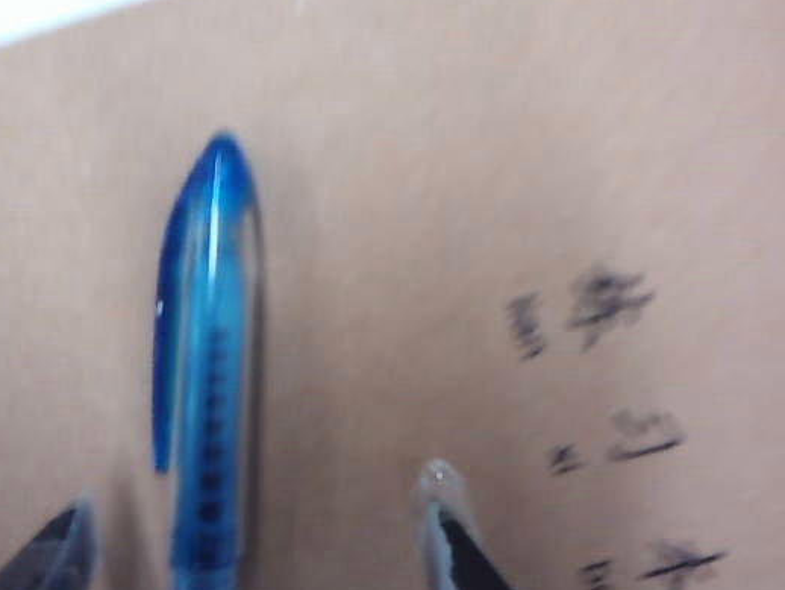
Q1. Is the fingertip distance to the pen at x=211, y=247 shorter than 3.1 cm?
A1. No

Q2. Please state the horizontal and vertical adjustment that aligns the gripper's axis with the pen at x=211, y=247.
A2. Left: 0.8 cm, up: 2.2 cm

